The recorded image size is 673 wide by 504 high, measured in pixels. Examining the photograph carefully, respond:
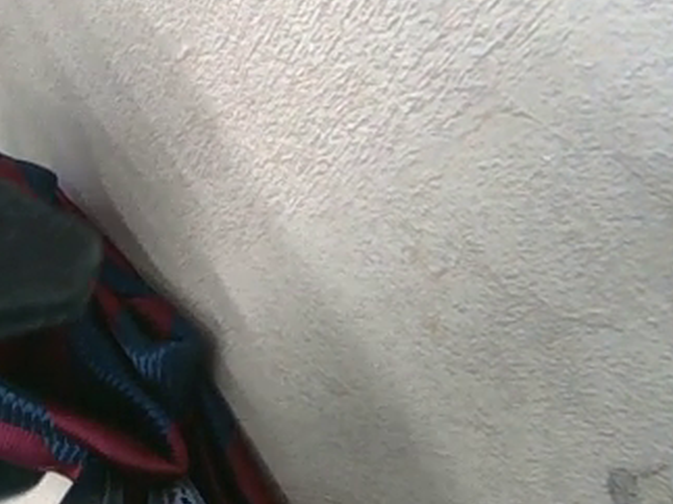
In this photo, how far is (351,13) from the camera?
0.103 metres

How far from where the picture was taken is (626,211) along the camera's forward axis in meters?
0.088

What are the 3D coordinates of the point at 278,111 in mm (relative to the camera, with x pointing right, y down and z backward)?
(-8, -18, -116)

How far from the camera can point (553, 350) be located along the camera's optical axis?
98 millimetres

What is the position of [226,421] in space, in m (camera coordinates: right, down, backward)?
(-0.018, 0.027, -0.141)

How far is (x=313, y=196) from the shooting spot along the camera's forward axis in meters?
0.116

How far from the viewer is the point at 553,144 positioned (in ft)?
0.297

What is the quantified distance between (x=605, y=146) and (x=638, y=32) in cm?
1.0

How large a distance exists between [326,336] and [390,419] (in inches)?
0.53

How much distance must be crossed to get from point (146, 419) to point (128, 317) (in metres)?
0.017

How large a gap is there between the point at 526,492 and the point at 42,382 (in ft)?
0.236

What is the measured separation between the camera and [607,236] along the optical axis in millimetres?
90

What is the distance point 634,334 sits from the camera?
0.297 ft

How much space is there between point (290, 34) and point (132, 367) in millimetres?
57

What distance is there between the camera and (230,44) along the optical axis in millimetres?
119

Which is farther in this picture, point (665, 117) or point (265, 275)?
point (265, 275)

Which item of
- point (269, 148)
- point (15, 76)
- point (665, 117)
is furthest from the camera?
point (15, 76)

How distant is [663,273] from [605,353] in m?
0.011

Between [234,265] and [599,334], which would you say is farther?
[234,265]

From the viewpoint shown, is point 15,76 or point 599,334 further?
point 15,76

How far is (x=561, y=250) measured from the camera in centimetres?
9.3

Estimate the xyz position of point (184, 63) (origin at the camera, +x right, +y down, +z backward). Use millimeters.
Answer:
(-22, -27, -127)

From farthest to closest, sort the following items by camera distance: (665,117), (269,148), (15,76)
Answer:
(15,76), (269,148), (665,117)
